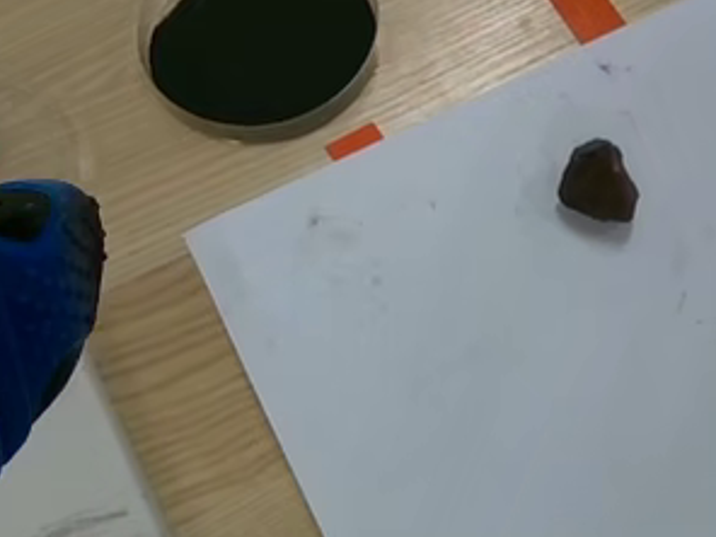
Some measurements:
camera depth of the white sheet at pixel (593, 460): 29.2 cm
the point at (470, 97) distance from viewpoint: 34.1 cm
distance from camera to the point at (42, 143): 34.6 cm
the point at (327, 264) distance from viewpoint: 32.2 cm
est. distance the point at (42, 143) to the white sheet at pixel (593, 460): 22.0 cm
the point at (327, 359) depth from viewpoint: 31.0 cm
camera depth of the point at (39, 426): 29.4 cm
